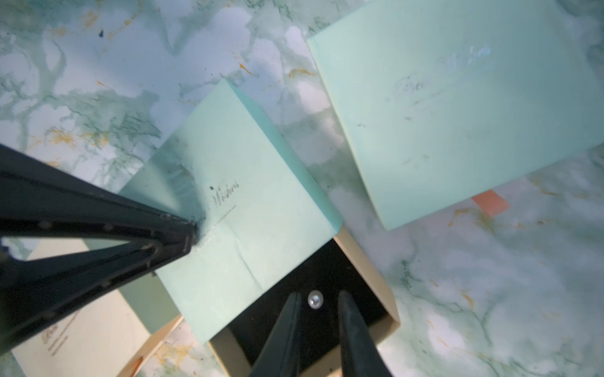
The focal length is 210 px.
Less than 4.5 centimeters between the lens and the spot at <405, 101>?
No.
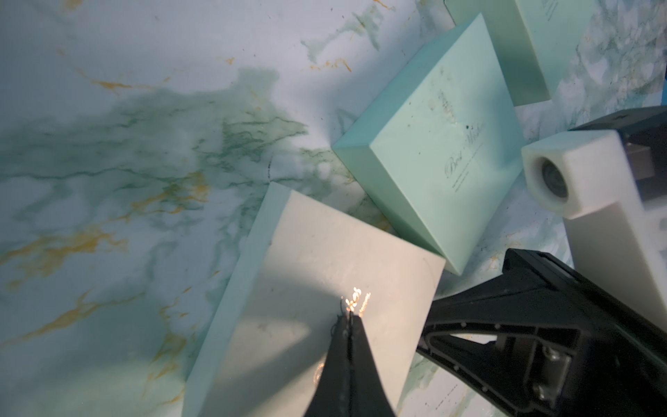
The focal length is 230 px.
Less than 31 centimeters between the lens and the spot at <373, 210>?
Yes.
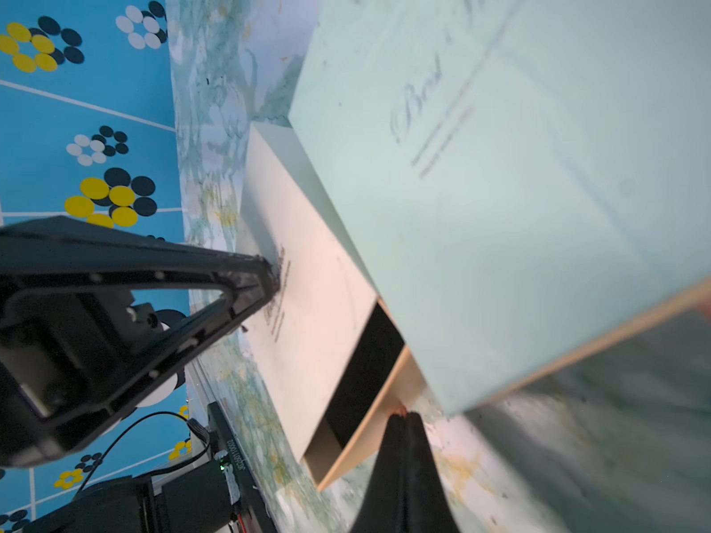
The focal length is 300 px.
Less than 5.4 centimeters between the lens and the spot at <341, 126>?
No.
